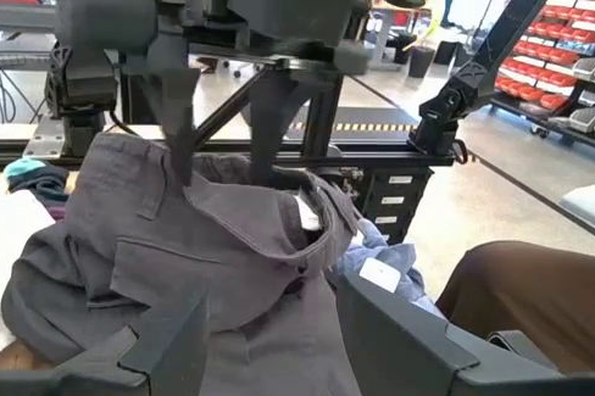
The side offset from the fingertips to the white garment @ 16,217 works out to 240 millimetres left.
Taken left-right from the claw, the dark grey garment @ 151,233 is located 70 millimetres left.
Counting only the direction the gripper points, the dark grey garment @ 151,233 is ahead of the jaw tips by 144 millimetres.
Only counting the approach direction, the white garment @ 16,217 is forward of the fingertip plane by 276 millimetres.
